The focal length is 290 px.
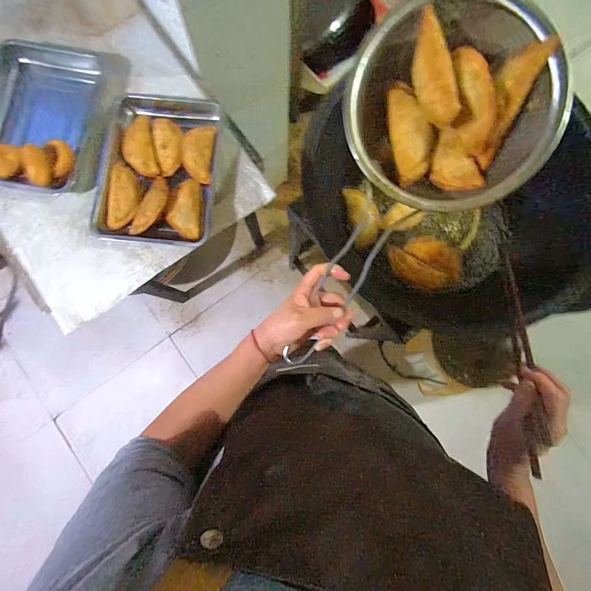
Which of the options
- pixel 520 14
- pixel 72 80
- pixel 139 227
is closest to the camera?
pixel 520 14

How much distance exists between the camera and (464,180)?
0.373 meters

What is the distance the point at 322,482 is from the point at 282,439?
68mm

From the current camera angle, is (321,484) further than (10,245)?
No

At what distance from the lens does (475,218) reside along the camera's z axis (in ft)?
2.159

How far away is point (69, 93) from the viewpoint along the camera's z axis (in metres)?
0.689

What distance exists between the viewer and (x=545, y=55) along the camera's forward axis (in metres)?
0.327

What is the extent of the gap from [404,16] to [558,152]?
0.485m

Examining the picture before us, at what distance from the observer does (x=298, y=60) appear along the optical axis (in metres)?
1.082

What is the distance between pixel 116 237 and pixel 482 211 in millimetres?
808

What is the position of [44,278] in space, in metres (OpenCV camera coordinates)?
(-0.557, -0.037, 0.643)

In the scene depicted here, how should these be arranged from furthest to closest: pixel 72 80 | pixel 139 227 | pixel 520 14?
pixel 72 80, pixel 139 227, pixel 520 14

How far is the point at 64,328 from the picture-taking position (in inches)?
28.83

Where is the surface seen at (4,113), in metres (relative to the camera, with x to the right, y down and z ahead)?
(-0.683, -0.426, 0.678)

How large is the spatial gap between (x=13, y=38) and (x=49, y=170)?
0.371 meters

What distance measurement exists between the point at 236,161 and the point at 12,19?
63.5cm

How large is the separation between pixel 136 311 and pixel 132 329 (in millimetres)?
41

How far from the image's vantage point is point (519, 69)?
339 mm

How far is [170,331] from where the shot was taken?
2.266 ft

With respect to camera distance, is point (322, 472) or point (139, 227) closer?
point (322, 472)

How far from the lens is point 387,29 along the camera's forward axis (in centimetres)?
32.8

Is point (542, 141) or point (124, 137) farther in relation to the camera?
point (124, 137)

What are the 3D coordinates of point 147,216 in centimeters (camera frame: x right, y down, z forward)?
(-31.7, -17.0, 62.1)
